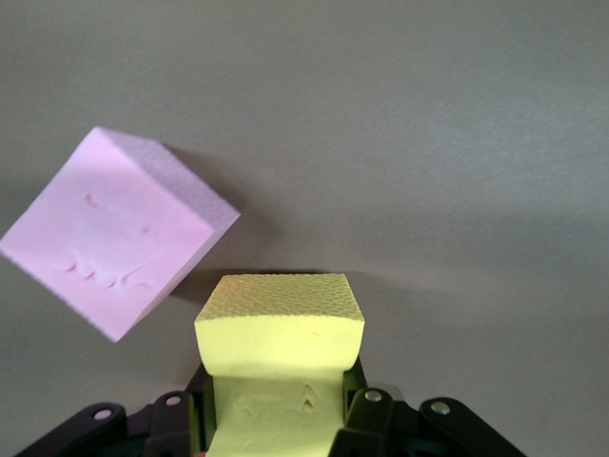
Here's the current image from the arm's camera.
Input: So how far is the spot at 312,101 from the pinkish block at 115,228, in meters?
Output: Approximately 0.115 meters
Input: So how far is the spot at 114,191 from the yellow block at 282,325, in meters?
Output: Approximately 0.082 meters
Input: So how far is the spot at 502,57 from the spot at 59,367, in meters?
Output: Approximately 0.304 meters
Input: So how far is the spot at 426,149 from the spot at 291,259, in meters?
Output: Approximately 0.095 meters
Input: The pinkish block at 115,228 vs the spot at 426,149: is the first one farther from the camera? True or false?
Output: False
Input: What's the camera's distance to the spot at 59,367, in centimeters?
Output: Approximately 21.4 centimeters
